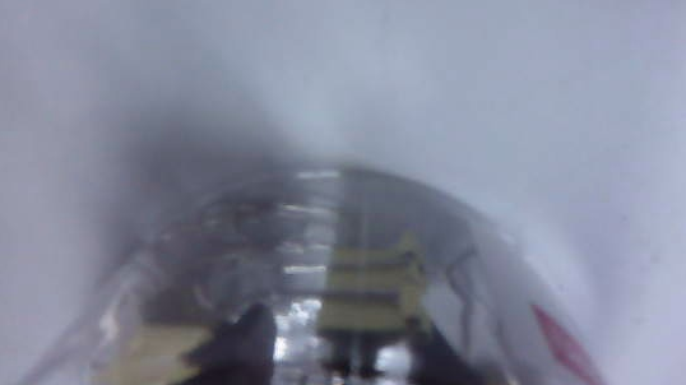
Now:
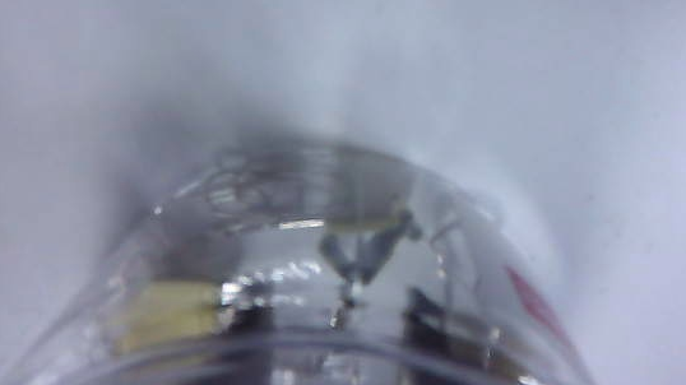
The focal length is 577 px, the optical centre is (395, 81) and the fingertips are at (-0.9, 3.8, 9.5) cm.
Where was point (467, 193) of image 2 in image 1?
[484, 215]
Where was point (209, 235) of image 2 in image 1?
[205, 270]
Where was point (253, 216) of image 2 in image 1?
[250, 249]
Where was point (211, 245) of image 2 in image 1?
[207, 282]
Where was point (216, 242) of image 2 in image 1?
[212, 279]
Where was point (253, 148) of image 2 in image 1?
[247, 173]
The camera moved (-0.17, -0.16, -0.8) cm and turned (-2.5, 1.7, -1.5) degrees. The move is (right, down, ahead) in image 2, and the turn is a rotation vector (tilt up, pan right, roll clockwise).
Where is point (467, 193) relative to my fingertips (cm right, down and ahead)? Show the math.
In image 1: (484, 215)
Lens distortion: small
Corrected for the turn = (484, 215) rotated by (2.5, -1.7, 1.5) degrees = (463, 190)
Parallax in x = 463 − 467 = -4 px, too small to triangulate
Depth by eye ≈ 11.8 cm
Right of the camera = (x − centre x) × depth ÷ focal length = (467 − 395) × 11.8 ÷ 577 = 1.5 cm
Down from the camera = (y − centre y) × depth ÷ focal length = (193 − 81) × 11.8 ÷ 577 = 2.3 cm
Offset = (right, down, depth) − fingertips = (1.5, 2.3, 11.8) − (-0.9, 3.8, 9.5) = (2.4, -1.5, 2.3) cm
If I closed now, would that point be between the fingertips? no
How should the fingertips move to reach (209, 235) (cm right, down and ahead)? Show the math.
In image 1: (205, 270)
Lens distortion: small
Corrected for the turn = (205, 270) rotated by (2.5, -1.7, 1.5) degrees = (184, 239)
Parallax in x = 184 − 209 = -25 px
Pixels from centre = 184 − 395 = -211 px
Depth = (focal length × move right − pixels from centre × move ahead) ÷ parallax = (577 × (-0.17) − (-211) × (-0.8)) ÷ (-25) = (-98.09 − 168.8) ÷ (-25) = -266.89 ÷ (-25) = 10.7 cm
Right of the camera = (x − centre x) × depth ÷ focal length = (209 − 395) × 10.7 ÷ 577 = -3.4 cm
Down from the camera = (y − centre y) × depth ÷ focal length = (235 − 81) × 10.7 ÷ 577 = 2.9 cm
Offset = (right, down, depth) − fingertips = (-3.4, 2.9, 10.7) − (-0.9, 3.8, 9.5) = (-2.5, -0.9, 1.2) cm
If I closed now, would that point be between the fingertips? no
